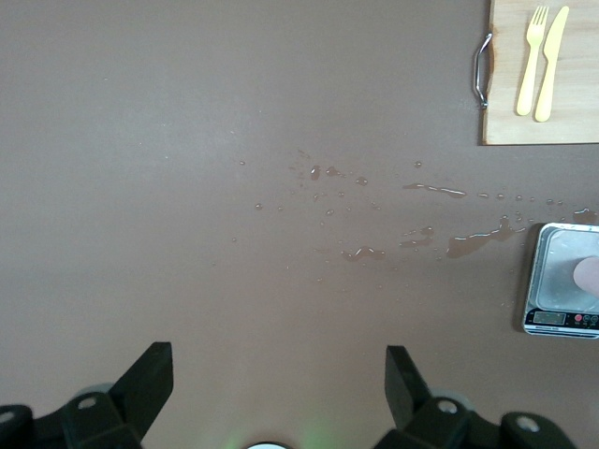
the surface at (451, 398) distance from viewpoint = 0.114 meters
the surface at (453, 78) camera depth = 0.592 meters
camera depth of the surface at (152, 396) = 0.132 meters
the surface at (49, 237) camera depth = 0.654 meters
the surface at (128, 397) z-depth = 0.115 meters
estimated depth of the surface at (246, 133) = 0.615 meters
